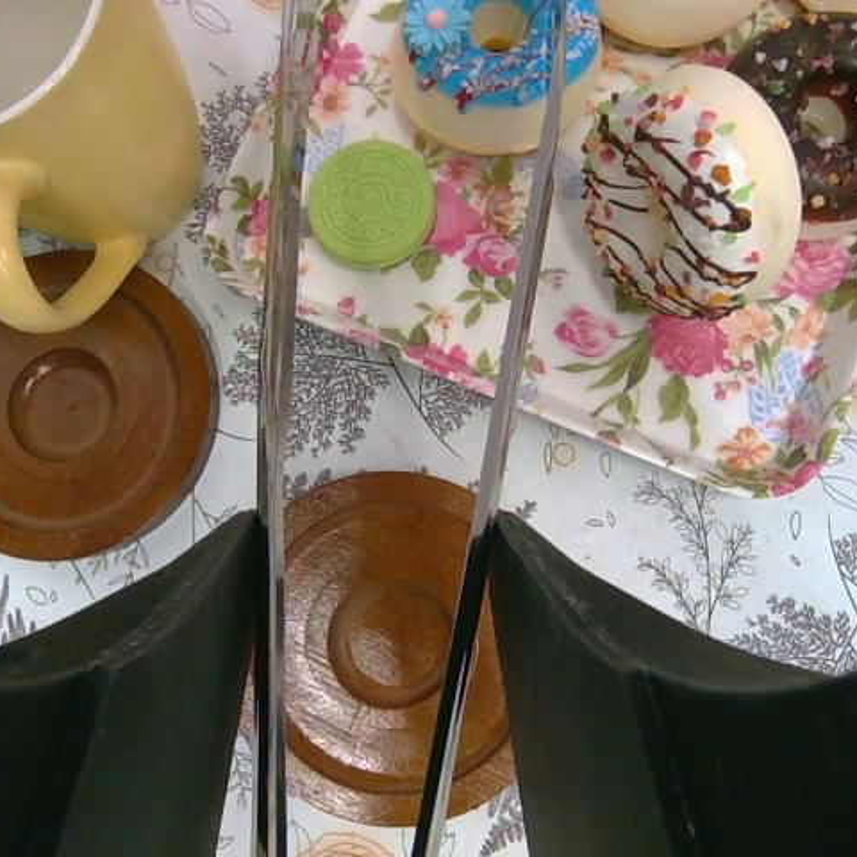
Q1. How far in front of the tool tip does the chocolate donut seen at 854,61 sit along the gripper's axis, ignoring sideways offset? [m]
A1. Looks like 0.140 metres.

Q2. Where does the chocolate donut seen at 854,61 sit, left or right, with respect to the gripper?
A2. Looks like right.

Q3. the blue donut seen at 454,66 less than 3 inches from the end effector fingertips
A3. no

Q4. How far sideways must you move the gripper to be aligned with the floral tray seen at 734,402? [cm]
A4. Roughly 11.6 centimetres right.

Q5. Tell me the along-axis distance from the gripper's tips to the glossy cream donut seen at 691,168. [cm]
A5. The glossy cream donut seen at 691,168 is 8.0 centimetres ahead.

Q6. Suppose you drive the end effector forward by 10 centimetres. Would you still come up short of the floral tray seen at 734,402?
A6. no

